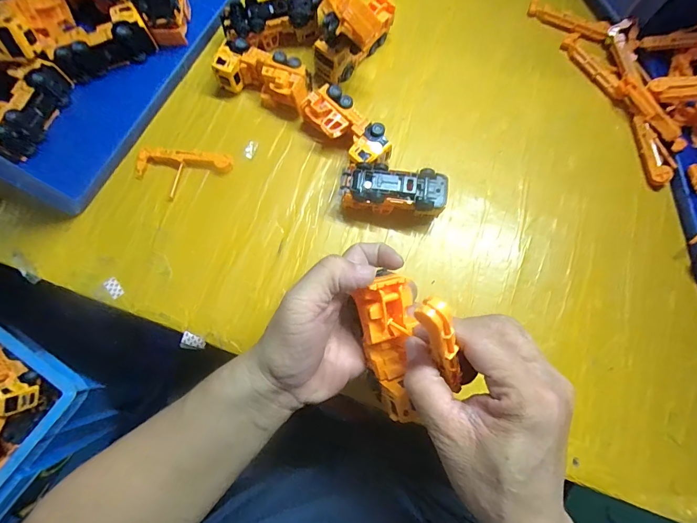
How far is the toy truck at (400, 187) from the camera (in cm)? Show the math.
Opposite edges: (339, 185), (447, 196)
True size ≈ 11.1 cm
Size in the image = √((447 − 339)² + (196 − 185)²) = 109 px
Focal length ≈ 370 px
Distance = focal length × true size ÷ size in the image = 370 × 11.1 ÷ 109 = 37.7 cm
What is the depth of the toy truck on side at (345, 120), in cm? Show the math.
Opposite edges: (308, 93), (387, 162)
True size ≈ 11.2 cm
Size in the image = √((387 − 308)² + (162 − 93)²) = 105 px
Distance = focal length × true size ÷ size in the image = 370 × 11.2 ÷ 105 = 39.5 cm
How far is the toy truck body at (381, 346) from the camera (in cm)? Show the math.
Opposite edges: (378, 271), (409, 422)
True size ≈ 10.9 cm
Size in the image = √((409 − 378)² + (422 − 271)²) = 154 px
Distance = focal length × true size ÷ size in the image = 370 × 10.9 ÷ 154 = 26.2 cm
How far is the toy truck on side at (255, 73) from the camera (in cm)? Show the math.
Opposite edges: (214, 57), (310, 92)
True size ≈ 11.3 cm
Size in the image = √((310 − 214)² + (92 − 57)²) = 102 px
Distance = focal length × true size ÷ size in the image = 370 × 11.3 ÷ 102 = 41.0 cm
